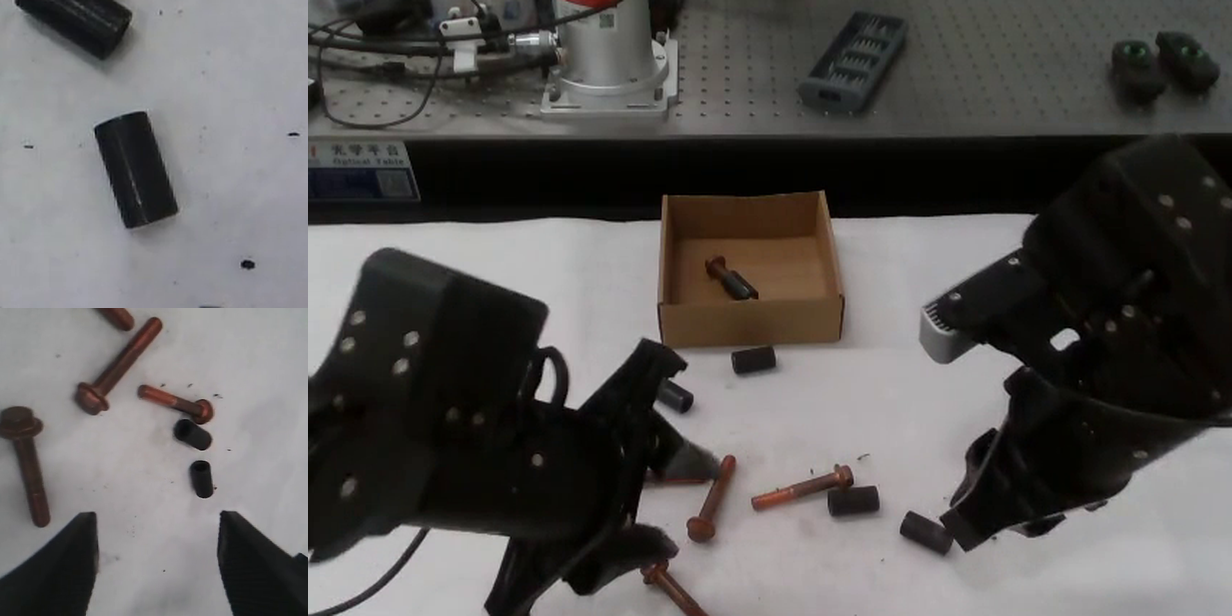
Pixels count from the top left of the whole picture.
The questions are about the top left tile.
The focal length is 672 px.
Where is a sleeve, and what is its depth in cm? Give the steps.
Position in the image: (136, 167)
Endpoints: (118, 116), (153, 222)
Span in pixels = sqrt((153 - 118)^2 + (222 - 116)^2) = 112 px
True span ≈ 3.5 cm
Distance from the camera = focal length * true span / span in pixels = 672 * 3.5 / 112 = 21.0 cm
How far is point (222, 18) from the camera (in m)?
0.23
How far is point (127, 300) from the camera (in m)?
0.23
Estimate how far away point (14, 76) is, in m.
0.23
